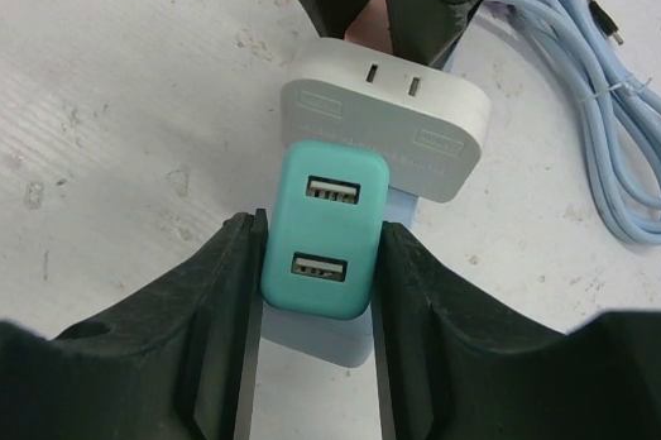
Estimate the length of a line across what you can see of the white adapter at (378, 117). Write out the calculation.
Actual size ≈ 6.3 cm
Edge pixels: (282, 86), (480, 150)
Size in pixels = √((480 - 282)² + (150 - 86)²) = 208 px
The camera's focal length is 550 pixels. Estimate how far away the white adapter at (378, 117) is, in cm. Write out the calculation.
Distance from the camera = focal length × actual size / size in pixels = 550 × 6.3 / 208 = 16.7 cm
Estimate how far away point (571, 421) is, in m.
0.042
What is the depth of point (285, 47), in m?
0.286
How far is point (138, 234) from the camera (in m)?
0.238
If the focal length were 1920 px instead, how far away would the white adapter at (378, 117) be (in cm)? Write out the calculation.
Distance from the camera = focal length × actual size / size in pixels = 1920 × 6.3 / 208 = 58.2 cm
